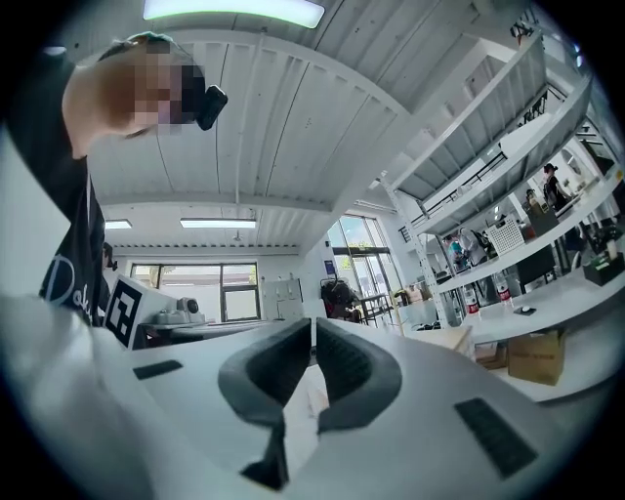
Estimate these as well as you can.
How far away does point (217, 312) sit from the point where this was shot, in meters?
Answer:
3.015
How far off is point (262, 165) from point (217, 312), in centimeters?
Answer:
333.8
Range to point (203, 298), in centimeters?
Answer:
301.9
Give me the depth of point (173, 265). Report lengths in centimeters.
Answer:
297.4
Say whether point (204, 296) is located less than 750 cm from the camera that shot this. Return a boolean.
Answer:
true
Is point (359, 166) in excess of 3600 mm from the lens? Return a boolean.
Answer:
false
